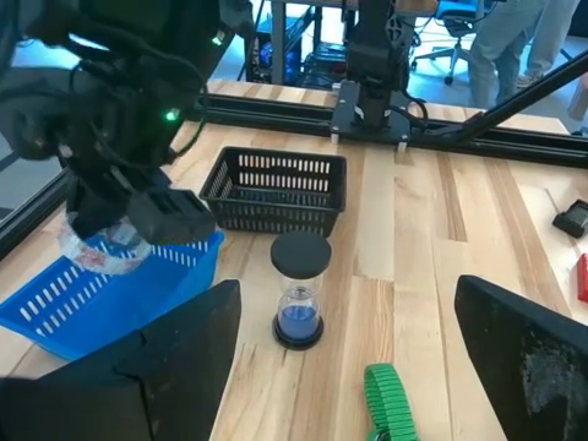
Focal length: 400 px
compared to the sand timer, is the black basket at (272,191) farther from or closer to the camera? farther
Toward the blue basket at (76,308): must the sand timer shift left or right in the frame? left
Should the gripper translate right or left in the image frame to decrease separation from the black basket at (272,191)? left
